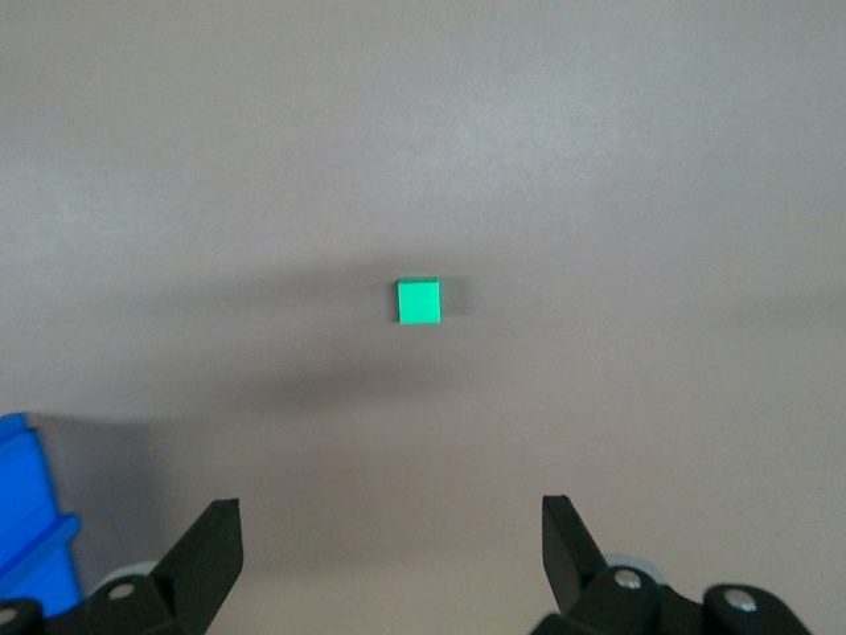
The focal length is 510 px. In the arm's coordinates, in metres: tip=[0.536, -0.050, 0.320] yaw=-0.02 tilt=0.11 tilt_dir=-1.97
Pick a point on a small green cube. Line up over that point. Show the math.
Small green cube: pixel (418, 294)
Spot straight below the gripper: (423, 317)
Error right in the picture ≈ -0.004 m
Error up in the picture ≈ 0.020 m
Picture right, in the arm's axes = (cos(yaw), sin(yaw)) = (cos(-0.02), sin(-0.02)) = (1.000, -0.020)
Picture up, in the arm's axes = (-sin(yaw), cos(yaw)) = (0.020, 1.000)
Move = error right * picture right + error up * picture up = -0.004 * (1.000, -0.020) + 0.020 * (0.020, 1.000) = (-0.004, 0.020) m
Goal = tip + move = (0.536, -0.050) + (-0.004, 0.020) = (0.532, -0.030) m
Length of the move = sqrt((-0.004)^2 + 0.020^2) = 0.02040 m
Already lined up (within 0.02 m)? 0.02040 >= 0.02, so no
